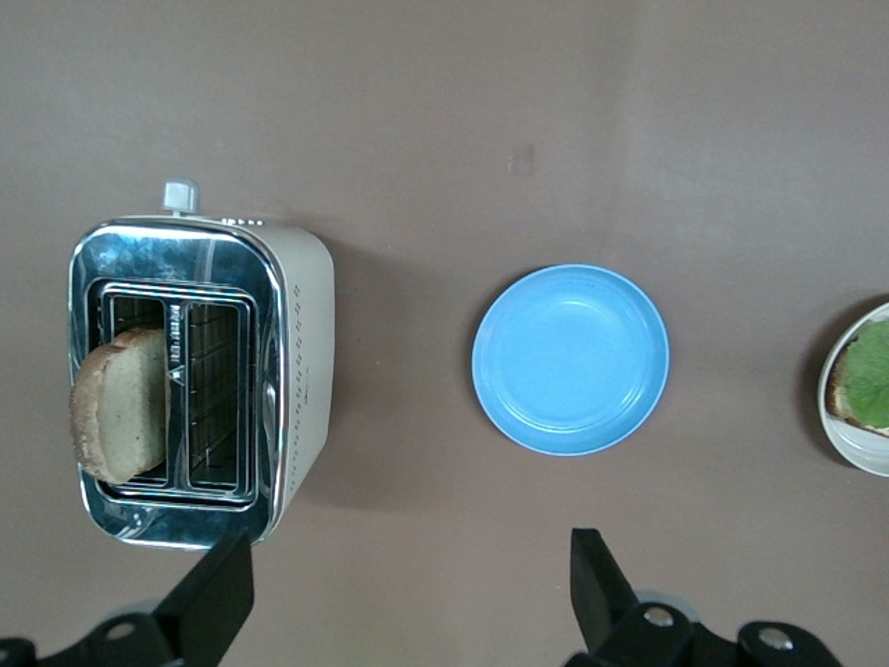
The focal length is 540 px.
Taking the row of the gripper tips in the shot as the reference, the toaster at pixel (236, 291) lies above it.
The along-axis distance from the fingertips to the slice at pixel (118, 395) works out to 19.6 centimetres.
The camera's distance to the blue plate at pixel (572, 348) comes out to 55.9 centimetres.
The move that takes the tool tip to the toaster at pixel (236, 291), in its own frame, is 13.4 centimetres to the left, 7.7 centimetres up and 20.9 centimetres forward.
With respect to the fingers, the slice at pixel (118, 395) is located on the left.
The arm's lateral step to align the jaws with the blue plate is 13.8 centimetres to the right.
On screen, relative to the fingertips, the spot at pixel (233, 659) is lower.
